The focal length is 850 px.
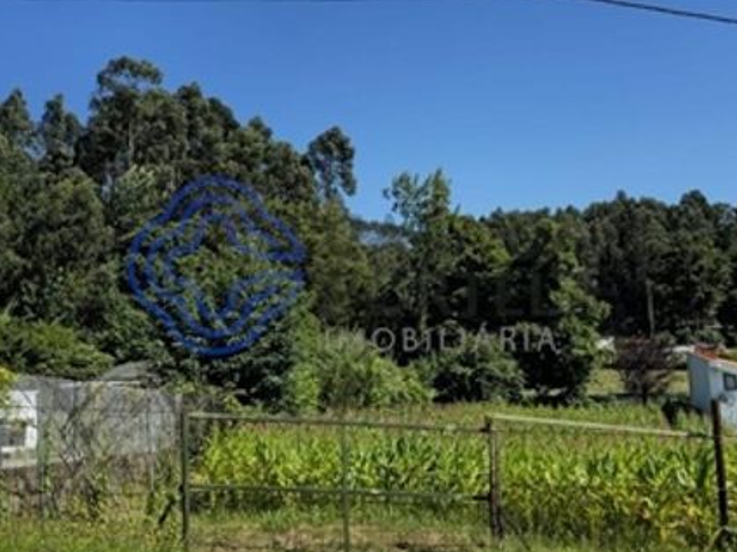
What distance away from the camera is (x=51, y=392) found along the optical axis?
10371 mm

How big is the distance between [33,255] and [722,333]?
2033 inches

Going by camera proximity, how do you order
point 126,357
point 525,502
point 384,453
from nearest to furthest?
point 525,502 → point 384,453 → point 126,357

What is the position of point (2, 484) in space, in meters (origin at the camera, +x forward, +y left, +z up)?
(9.10, 3.93, -2.24)

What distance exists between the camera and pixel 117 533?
8.51 metres

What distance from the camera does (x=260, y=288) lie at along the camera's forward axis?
2259cm

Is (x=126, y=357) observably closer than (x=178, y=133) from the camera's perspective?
Yes

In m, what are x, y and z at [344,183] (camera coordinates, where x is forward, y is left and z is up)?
(60.98, 1.77, 6.67)

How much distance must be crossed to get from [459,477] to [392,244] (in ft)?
137

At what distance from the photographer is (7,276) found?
36.5 meters

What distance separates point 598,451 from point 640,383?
30916 millimetres

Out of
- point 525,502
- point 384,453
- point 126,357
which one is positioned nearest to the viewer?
point 525,502

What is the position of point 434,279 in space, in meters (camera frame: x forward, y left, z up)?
(44.42, -3.46, -0.18)

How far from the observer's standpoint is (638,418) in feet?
80.0

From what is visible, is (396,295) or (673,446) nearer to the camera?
(673,446)

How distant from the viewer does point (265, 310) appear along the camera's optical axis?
877 inches

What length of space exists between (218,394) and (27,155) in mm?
37453

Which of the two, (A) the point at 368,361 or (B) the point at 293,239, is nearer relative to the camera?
(A) the point at 368,361

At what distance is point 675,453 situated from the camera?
916cm

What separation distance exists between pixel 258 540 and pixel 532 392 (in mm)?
29603

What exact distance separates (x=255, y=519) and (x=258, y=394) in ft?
39.5

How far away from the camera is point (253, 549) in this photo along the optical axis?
8473mm

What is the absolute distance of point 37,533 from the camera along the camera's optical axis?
26.9 feet
